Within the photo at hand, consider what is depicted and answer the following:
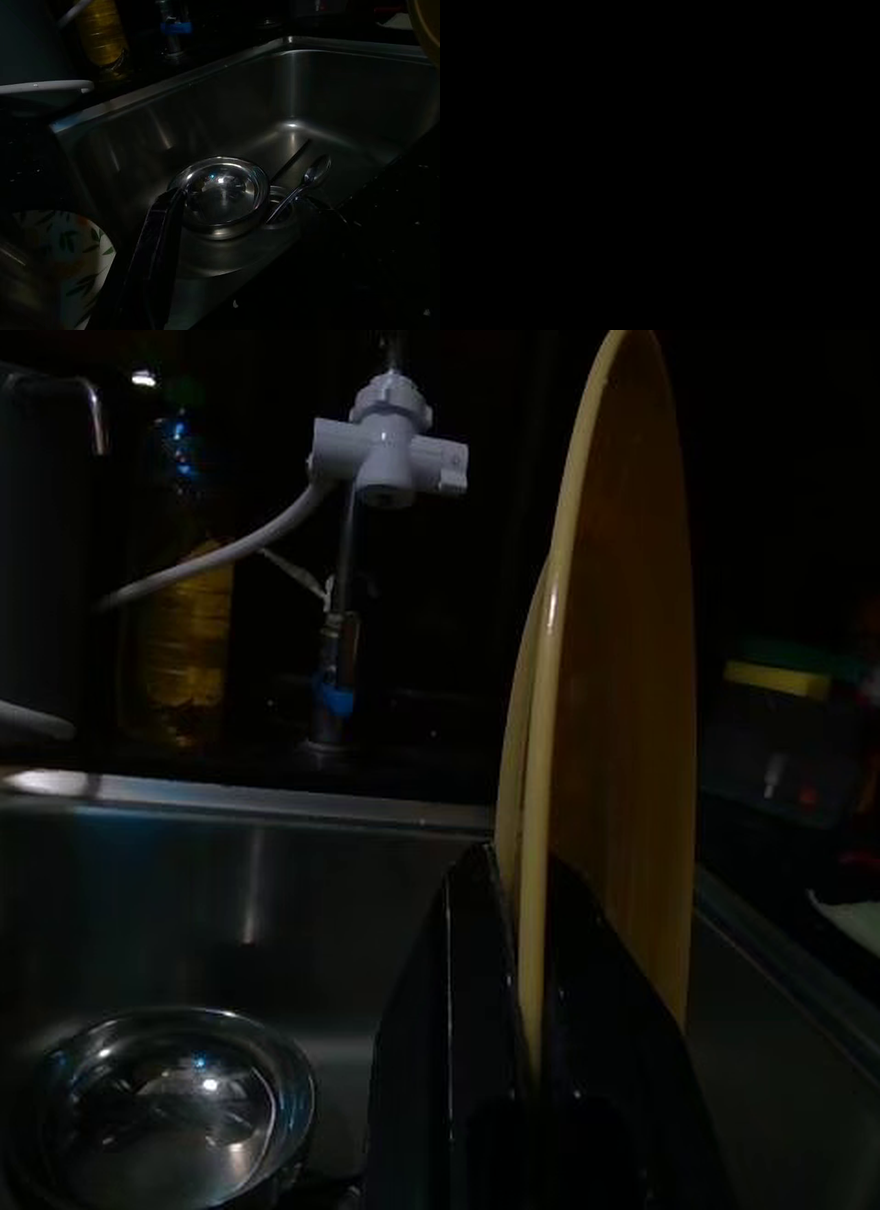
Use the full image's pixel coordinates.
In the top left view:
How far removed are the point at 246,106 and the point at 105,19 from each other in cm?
30.6

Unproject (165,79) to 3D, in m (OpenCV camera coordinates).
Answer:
(-0.101, -0.151, 0.497)

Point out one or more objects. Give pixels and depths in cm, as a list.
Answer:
- steel bowl [220,195]: 48.6 cm

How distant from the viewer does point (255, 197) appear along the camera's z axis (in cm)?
46.8

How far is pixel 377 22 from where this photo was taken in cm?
50.0

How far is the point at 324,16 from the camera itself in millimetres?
660

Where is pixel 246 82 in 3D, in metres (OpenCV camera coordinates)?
(0.054, -0.167, 0.568)

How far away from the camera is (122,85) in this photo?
0.466 meters

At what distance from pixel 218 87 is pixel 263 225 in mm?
274

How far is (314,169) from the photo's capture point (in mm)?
499

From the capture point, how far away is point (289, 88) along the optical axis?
1.995ft

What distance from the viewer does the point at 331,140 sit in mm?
599

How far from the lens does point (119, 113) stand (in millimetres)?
449

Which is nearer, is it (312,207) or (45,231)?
(312,207)

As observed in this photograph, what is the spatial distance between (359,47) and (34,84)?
0.535 m

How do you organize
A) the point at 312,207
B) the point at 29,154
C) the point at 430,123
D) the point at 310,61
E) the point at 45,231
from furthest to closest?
the point at 310,61 > the point at 430,123 > the point at 29,154 > the point at 45,231 > the point at 312,207

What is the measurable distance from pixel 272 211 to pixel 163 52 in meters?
0.379

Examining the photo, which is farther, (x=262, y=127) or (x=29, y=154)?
(x=262, y=127)
